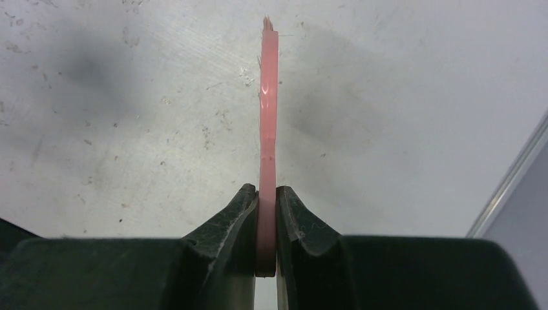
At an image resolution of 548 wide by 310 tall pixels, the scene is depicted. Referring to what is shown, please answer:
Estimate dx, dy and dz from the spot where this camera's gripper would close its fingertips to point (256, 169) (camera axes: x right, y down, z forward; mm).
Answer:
(-17, 1, 218)

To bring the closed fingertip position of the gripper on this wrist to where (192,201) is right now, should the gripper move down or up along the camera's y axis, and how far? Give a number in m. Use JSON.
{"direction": "down", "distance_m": 0.045}

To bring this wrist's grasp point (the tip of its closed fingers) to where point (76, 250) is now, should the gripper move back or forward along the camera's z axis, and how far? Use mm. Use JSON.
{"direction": "back", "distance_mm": 118}

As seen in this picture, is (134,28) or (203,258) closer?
(203,258)

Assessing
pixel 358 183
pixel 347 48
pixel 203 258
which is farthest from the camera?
pixel 358 183

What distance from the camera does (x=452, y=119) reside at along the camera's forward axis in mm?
350

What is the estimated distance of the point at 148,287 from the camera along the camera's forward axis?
0.029 meters

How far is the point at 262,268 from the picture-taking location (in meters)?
0.115

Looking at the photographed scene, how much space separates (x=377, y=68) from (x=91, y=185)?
1.324ft

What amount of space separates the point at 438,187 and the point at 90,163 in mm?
462

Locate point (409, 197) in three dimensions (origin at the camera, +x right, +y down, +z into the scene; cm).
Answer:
(18.1, 5.6, 36.7)

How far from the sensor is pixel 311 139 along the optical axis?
0.359m

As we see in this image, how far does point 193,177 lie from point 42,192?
21.3 cm

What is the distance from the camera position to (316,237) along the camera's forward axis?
0.076 metres

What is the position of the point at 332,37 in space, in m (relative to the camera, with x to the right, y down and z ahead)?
(0.074, -0.142, 0.340)

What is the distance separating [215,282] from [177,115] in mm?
336

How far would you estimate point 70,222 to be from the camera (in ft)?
1.266

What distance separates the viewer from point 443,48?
13.29 inches

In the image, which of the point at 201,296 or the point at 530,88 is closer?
the point at 201,296

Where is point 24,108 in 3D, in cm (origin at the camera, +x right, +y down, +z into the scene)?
(-32.4, -6.0, 36.4)

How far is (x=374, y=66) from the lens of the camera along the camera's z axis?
1.127ft

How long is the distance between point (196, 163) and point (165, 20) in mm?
180

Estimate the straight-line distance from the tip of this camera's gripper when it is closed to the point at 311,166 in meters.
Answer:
0.222

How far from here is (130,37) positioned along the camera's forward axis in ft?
1.136

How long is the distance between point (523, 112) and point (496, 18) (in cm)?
12.1

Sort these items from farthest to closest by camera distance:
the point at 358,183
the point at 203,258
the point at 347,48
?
1. the point at 358,183
2. the point at 347,48
3. the point at 203,258

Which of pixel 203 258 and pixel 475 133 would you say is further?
pixel 475 133
